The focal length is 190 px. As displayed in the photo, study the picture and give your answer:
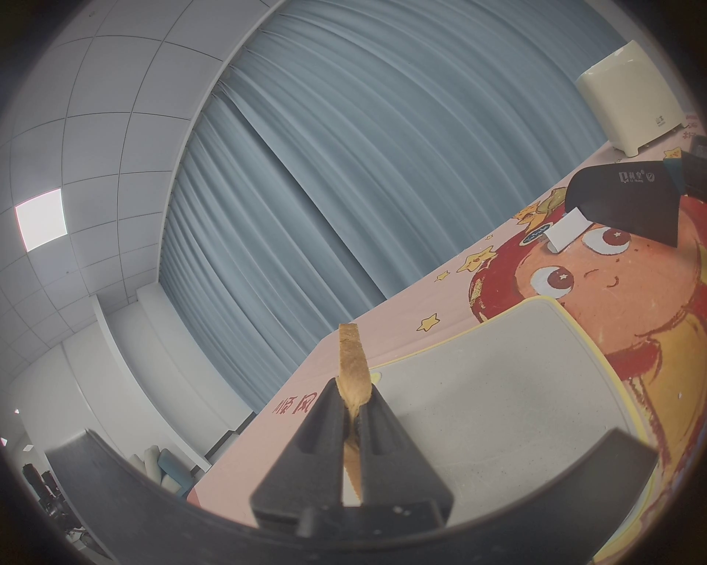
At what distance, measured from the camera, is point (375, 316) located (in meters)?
0.461

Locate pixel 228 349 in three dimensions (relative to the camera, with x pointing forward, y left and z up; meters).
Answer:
(2.067, 1.552, -0.850)

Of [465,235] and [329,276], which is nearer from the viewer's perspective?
[465,235]

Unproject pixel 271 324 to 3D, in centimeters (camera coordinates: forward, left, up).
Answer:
(152.3, 68.8, -35.5)

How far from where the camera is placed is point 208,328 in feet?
6.902

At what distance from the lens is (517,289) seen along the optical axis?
17.0 cm

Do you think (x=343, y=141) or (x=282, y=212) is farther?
(x=282, y=212)

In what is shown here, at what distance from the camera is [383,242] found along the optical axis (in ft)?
3.177

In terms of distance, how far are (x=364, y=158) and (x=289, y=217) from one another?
0.545m

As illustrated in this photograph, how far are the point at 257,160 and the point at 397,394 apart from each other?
1.426 m

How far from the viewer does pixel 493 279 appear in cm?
22.4

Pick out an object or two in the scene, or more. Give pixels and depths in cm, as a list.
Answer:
- bread (353,366): 8.2 cm

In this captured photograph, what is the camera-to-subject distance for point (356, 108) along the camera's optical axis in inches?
30.04

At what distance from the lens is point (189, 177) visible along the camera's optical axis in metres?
1.365

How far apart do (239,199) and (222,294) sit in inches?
39.14

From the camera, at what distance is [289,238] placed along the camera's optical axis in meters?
1.140

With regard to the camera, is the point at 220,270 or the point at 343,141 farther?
the point at 220,270

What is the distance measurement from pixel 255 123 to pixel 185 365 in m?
3.370
